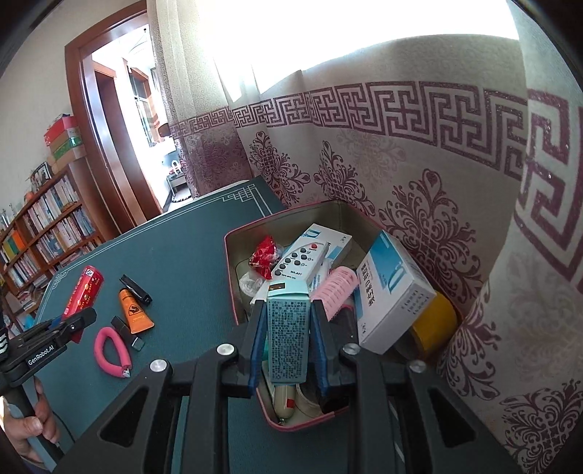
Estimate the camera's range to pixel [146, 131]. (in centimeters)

Maybe 277.8 centimeters.

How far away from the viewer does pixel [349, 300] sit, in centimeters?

Around 19.9 centimeters.

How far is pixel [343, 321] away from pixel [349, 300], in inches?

roughly 1.2 inches

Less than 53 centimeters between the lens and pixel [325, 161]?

yes

